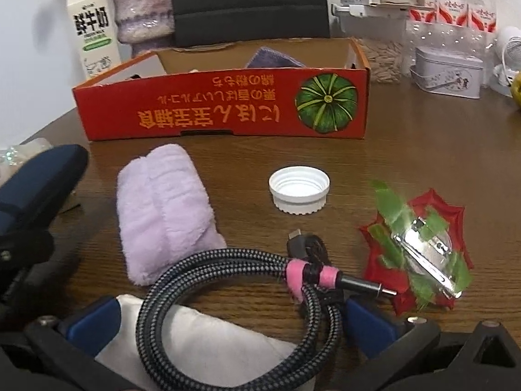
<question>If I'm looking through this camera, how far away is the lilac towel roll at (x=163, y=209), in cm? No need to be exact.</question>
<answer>The depth is 18 cm.</answer>
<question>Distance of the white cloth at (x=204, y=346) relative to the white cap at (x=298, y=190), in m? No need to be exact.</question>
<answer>Somewhere around 0.12 m.</answer>
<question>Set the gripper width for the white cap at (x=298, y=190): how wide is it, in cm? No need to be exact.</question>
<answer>Something like 4 cm.</answer>
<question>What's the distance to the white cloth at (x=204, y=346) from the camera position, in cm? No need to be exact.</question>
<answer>14 cm or so.</answer>
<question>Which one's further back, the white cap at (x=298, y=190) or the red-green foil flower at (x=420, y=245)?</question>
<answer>The white cap is more distant.</answer>
